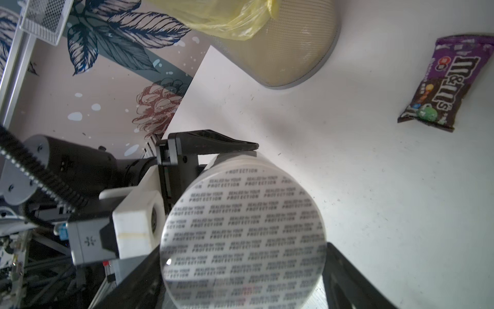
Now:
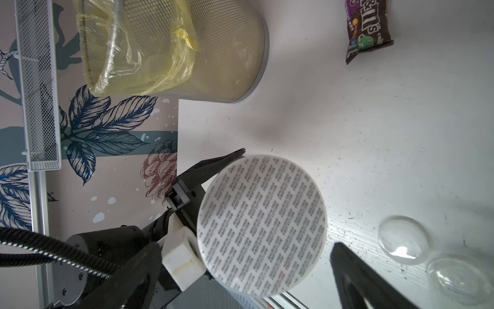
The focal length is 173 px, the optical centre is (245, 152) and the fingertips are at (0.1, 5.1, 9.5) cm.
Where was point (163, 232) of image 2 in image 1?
[137, 178]
